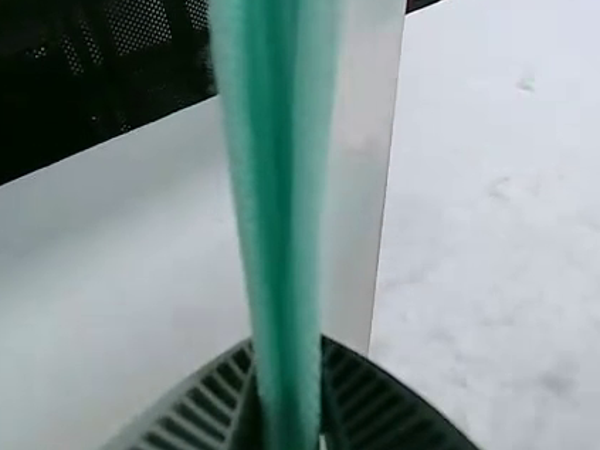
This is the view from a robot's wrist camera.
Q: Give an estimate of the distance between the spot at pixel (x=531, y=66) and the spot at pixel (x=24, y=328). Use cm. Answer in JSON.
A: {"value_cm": 38.4}
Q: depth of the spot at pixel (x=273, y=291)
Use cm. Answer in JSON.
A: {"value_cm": 10.5}
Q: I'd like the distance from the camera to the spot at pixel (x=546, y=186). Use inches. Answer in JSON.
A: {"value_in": 14.5}
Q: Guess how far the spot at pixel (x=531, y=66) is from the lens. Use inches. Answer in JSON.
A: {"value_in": 18.6}
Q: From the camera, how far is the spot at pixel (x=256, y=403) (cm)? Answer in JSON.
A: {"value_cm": 11.0}
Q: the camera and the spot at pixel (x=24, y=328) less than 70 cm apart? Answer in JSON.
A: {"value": true}
